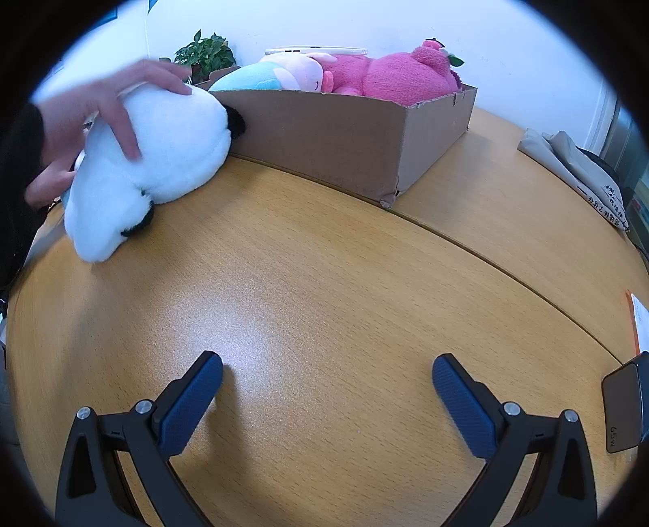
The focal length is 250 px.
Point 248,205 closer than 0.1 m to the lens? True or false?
false
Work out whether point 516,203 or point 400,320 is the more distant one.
point 516,203
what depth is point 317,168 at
0.193 m
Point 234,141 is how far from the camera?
0.228 m
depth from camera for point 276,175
0.217 m
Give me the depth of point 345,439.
0.093 m
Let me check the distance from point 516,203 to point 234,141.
0.312 m
